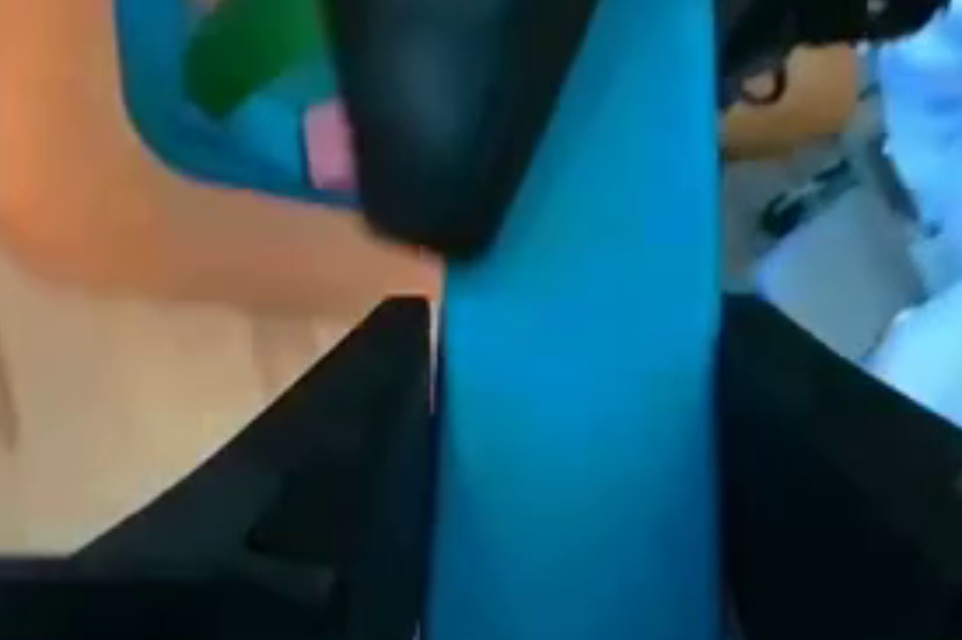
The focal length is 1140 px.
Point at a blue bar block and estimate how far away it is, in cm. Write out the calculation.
Pixel: (571, 638)
Edges: (442, 372), (711, 372)
Size in the image = 711 - 442 = 269 px
Real size ~ 2.2 cm
Distance from the camera = focal length * real size / size in the image = 1140 * 2.2 / 269 = 9.3 cm
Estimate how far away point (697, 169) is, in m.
0.096
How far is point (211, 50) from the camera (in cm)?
31.3
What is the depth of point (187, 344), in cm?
30.5
